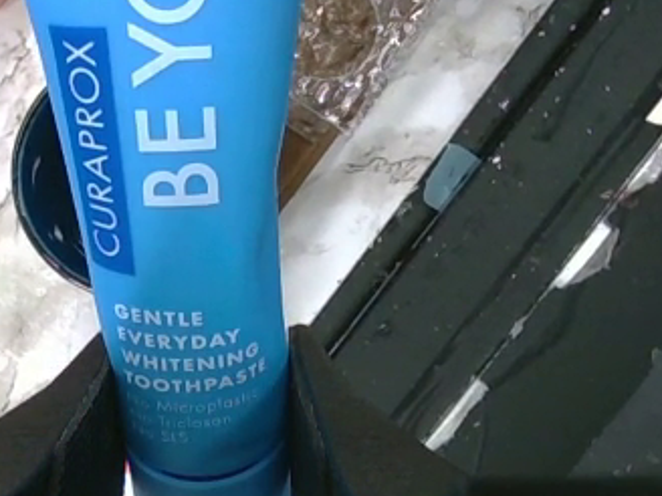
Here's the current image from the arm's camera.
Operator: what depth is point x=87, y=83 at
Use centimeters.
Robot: 8.9 cm
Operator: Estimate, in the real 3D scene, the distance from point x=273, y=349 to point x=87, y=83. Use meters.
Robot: 0.048 m
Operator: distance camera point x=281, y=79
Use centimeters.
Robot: 9.6 cm
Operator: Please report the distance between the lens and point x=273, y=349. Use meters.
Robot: 0.116 m
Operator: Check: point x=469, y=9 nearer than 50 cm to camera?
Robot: yes
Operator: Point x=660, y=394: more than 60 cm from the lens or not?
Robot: no
